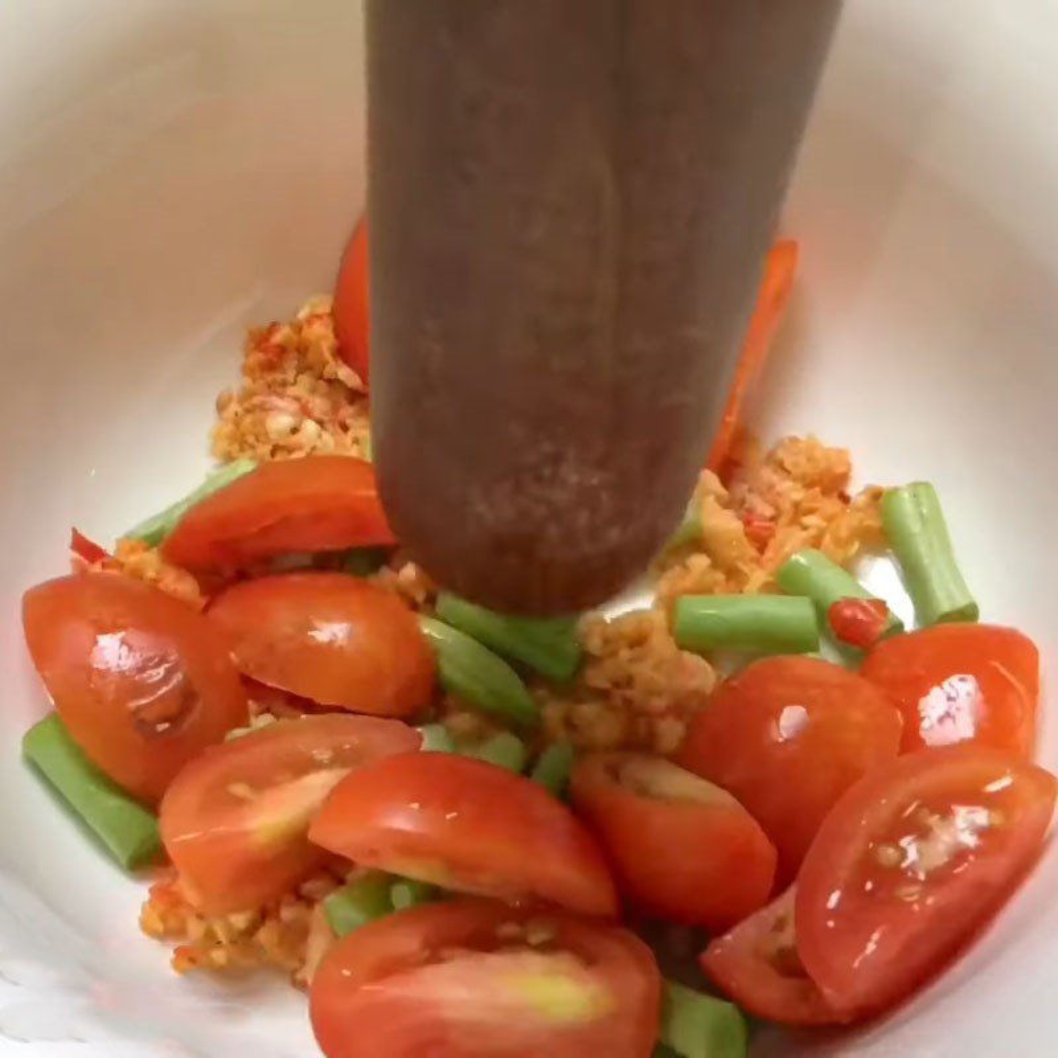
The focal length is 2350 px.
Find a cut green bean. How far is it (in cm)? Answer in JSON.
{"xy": [93, 794], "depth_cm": 39.3}
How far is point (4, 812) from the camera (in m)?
0.388
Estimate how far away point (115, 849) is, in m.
0.393
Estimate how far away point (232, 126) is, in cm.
43.4
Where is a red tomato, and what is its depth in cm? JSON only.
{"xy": [466, 832], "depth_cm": 35.7}
